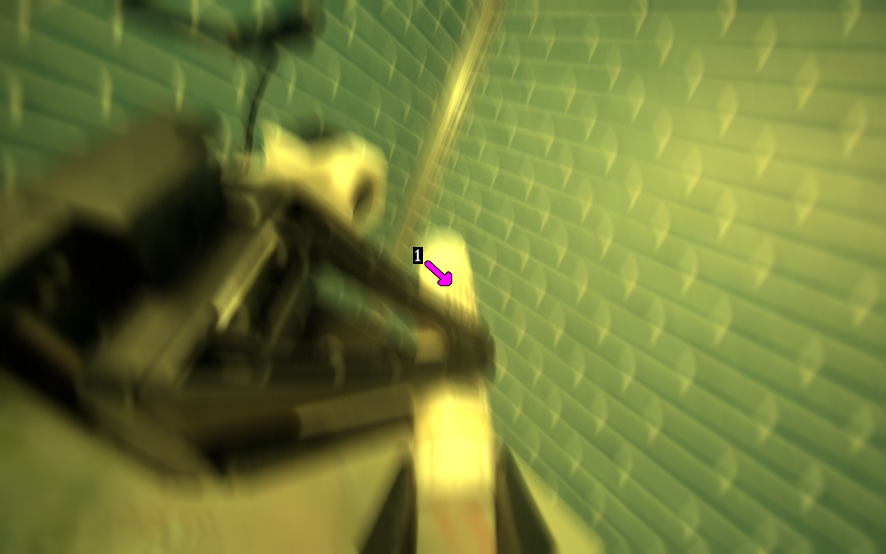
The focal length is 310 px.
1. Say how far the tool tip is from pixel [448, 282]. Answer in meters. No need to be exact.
0.06
